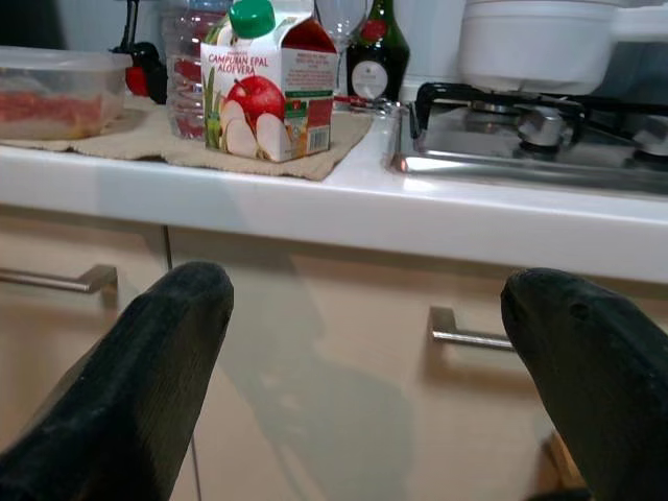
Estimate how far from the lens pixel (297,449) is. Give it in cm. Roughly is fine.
The estimated depth of pixel (297,449) from the camera is 35 centimetres.
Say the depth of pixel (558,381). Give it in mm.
From where the picture was taken, pixel (558,381) is about 82 millimetres away.
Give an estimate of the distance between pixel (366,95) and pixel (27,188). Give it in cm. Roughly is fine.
The distance from pixel (366,95) to pixel (27,188) is 48 centimetres.
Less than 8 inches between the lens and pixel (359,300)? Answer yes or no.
no
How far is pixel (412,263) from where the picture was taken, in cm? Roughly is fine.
From the lens, pixel (412,263) is about 26 centimetres away.
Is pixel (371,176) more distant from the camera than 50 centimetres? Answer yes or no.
no
